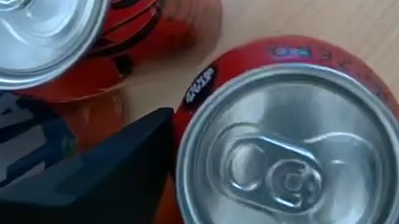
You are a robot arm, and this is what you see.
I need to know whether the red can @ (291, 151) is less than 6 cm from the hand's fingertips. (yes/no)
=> Yes.
